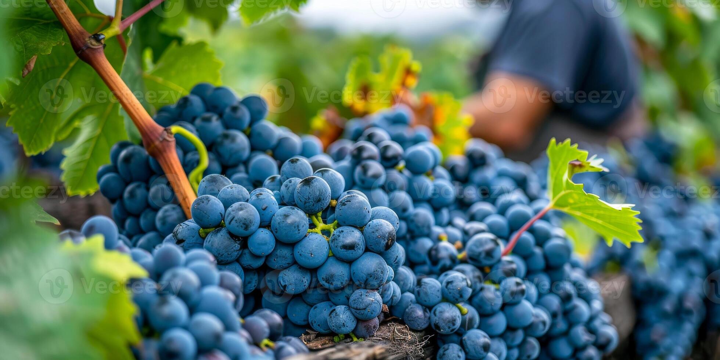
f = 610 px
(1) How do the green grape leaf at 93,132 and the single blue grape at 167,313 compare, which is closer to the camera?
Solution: I'd say the single blue grape.
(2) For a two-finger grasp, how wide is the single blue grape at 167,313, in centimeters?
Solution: I'd put it at 1.5cm.
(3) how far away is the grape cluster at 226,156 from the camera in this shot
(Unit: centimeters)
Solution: About 31.7cm.
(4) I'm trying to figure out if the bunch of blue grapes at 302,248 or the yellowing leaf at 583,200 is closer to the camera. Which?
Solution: Should be the bunch of blue grapes.
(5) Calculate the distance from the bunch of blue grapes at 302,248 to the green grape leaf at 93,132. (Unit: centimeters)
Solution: roughly 17.2cm
